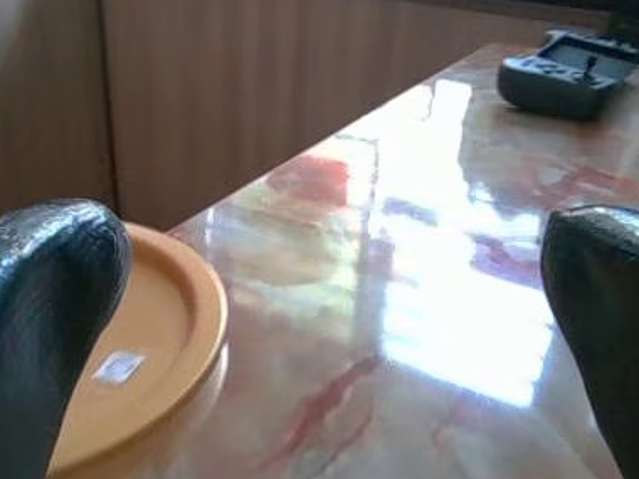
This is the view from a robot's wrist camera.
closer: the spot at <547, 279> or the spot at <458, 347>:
the spot at <547, 279>
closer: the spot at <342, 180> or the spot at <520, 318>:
the spot at <520, 318>
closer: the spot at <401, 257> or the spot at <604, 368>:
the spot at <604, 368>
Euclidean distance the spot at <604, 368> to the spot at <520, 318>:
23.5 centimetres
